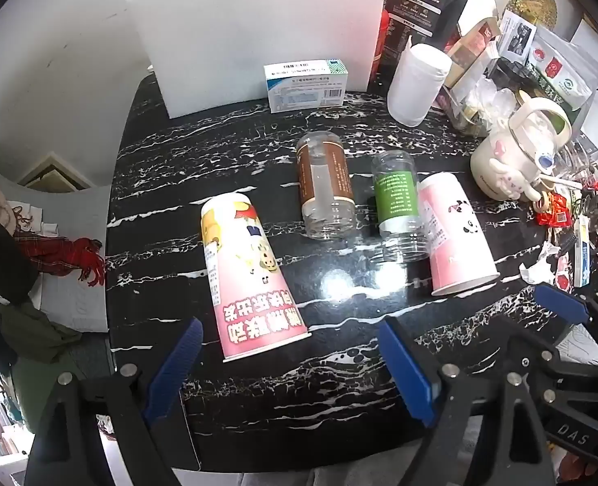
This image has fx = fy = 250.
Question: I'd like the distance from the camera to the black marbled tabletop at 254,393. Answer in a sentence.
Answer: The black marbled tabletop at 254,393 has a depth from the camera of 25.0 cm.

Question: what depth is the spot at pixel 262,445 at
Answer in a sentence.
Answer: By my estimate, the spot at pixel 262,445 is 23.0 cm from the camera.

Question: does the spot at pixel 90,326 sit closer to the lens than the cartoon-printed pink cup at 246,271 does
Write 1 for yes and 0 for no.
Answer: 0

